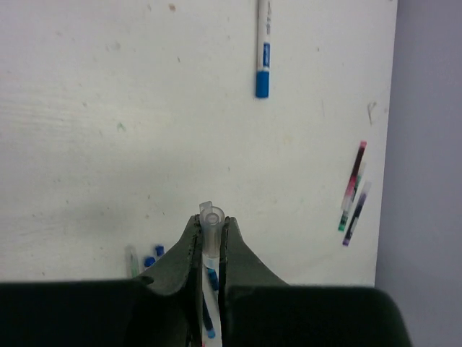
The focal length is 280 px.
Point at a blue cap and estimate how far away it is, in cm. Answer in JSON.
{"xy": [262, 87], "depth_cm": 33.9}
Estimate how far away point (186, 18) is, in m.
0.276
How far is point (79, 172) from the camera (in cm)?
22.7
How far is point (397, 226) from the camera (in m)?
0.659
